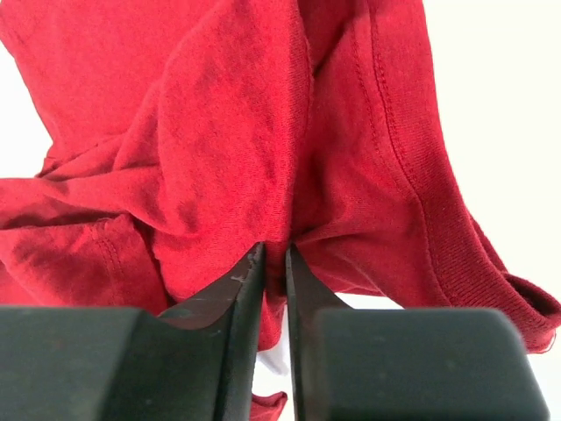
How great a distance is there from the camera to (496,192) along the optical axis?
0.439 feet

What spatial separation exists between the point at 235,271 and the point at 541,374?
0.135m

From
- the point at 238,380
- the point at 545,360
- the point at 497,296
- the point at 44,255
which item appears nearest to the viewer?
the point at 238,380

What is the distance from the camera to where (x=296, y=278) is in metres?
0.104

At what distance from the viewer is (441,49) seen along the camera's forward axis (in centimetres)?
13.1

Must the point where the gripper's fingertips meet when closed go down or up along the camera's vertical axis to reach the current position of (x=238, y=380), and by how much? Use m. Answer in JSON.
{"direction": "down", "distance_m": 0.023}

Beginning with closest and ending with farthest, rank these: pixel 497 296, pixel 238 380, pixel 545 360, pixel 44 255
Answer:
pixel 238 380, pixel 497 296, pixel 545 360, pixel 44 255

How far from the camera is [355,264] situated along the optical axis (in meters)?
0.142

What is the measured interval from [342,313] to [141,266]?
17.9cm

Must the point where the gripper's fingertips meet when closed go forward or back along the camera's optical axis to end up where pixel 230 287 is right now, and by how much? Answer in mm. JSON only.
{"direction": "back", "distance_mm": 53}

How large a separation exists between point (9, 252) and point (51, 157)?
78mm

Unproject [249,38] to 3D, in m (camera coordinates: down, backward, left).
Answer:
(-0.066, -0.134, 0.015)

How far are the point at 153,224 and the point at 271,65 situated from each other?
10.1 cm

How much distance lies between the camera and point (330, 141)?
0.141 m

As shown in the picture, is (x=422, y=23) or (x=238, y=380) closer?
(x=238, y=380)

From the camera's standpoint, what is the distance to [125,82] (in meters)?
0.194

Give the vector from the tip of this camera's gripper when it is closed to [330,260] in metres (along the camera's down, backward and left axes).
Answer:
(0.004, -0.001, -0.024)

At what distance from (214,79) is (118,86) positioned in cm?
8.9

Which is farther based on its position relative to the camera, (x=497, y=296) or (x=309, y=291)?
(x=497, y=296)

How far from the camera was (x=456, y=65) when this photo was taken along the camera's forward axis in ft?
0.427

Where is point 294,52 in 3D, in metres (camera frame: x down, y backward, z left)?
(-0.057, -0.124, -0.002)

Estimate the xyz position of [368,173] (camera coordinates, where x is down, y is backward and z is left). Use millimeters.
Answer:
(-14, -134, -31)

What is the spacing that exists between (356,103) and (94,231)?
0.152 meters

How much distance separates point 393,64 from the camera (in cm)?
12.5

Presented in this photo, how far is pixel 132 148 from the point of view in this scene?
181 mm

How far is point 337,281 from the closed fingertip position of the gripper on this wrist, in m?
0.034

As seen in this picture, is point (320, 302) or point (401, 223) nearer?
point (320, 302)
